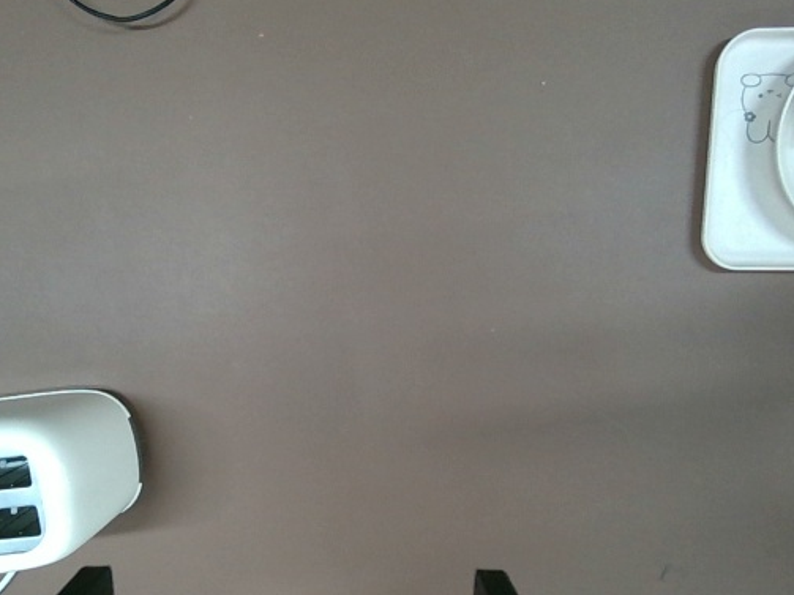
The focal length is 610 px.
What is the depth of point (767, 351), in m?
0.61
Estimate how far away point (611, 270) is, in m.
0.60
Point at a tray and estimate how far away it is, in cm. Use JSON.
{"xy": [753, 196], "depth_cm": 58.6}
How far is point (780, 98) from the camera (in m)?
0.57
